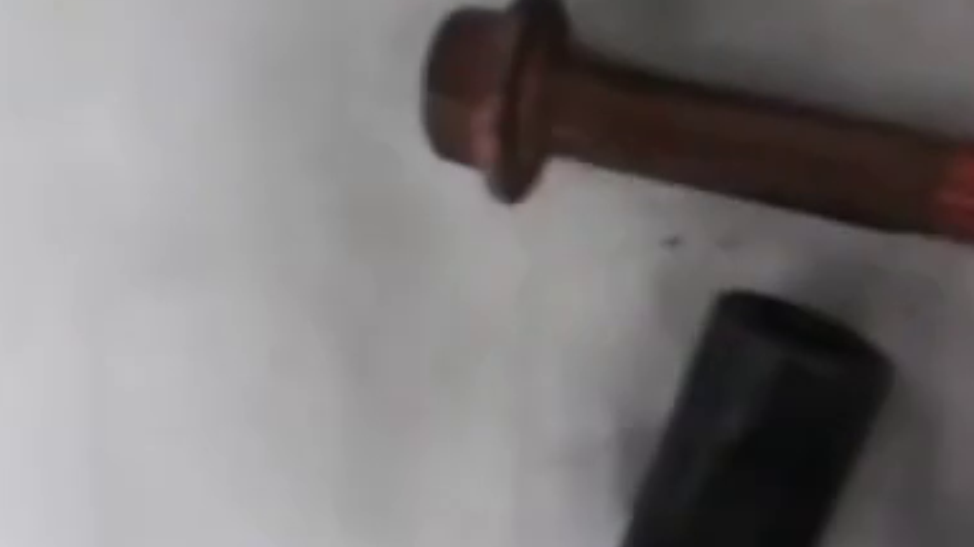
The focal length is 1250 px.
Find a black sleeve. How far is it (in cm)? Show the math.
Location: (746, 487)
Opposite edges: (654, 454), (827, 523)
Size in the image = sqrt((827 - 654)^2 + (523 - 454)^2) = 186 px
Real size ≈ 1.7 cm
Depth = focal length * real size / size in the image = 1250 * 1.7 / 186 = 11.4 cm
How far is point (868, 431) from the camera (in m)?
0.122
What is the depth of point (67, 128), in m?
0.144
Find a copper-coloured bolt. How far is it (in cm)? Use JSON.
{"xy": [848, 169], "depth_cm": 10.9}
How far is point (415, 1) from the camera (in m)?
0.127
